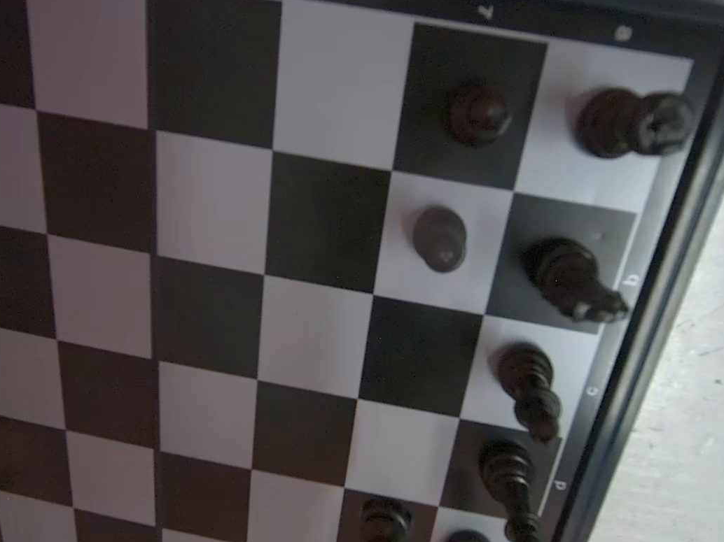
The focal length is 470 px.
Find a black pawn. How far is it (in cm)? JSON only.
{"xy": [478, 106], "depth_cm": 9.4}
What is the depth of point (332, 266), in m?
0.114
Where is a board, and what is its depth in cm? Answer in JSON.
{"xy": [174, 94], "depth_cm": 10.5}
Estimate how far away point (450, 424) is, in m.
0.124
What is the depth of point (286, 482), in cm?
13.6
